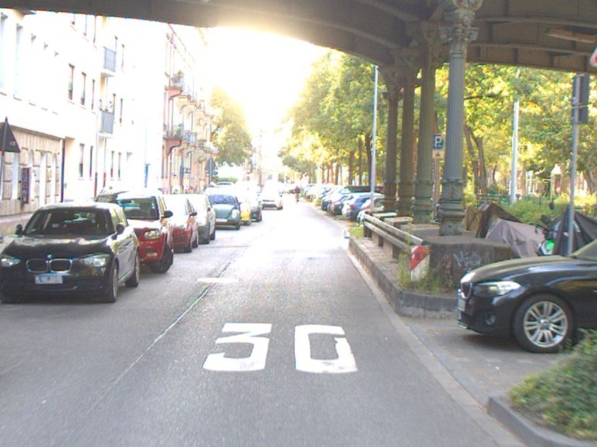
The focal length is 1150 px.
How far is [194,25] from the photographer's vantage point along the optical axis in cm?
2695

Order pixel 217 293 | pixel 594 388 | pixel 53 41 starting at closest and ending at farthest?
pixel 594 388, pixel 217 293, pixel 53 41

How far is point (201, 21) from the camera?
27.2 m

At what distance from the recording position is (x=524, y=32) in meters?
28.8

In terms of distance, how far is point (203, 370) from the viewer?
35.8ft

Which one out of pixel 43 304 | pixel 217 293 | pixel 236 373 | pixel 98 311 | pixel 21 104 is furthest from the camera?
pixel 21 104

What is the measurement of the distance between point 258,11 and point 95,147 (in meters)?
27.2

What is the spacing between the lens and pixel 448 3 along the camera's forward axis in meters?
18.0

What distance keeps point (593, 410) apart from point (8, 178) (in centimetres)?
2623

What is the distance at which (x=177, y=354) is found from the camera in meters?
11.9

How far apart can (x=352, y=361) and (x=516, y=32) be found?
18655 millimetres

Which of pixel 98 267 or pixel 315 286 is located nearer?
pixel 98 267

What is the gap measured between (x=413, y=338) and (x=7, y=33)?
21.0m

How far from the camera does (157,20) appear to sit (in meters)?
26.4

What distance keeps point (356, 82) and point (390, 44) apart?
20.4 m

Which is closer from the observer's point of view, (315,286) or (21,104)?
(315,286)

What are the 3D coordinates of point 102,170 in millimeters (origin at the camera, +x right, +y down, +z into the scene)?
(-9092, -2331, 53096)

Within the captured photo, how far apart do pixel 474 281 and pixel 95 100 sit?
38923 millimetres

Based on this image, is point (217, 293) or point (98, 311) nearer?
point (98, 311)

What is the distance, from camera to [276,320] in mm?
15310

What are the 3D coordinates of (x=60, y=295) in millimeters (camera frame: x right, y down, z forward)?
(-3469, 1003, 16689)

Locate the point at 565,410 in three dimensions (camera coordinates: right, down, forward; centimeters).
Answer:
(175, 117, 769)

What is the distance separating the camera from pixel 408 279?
16.6 m
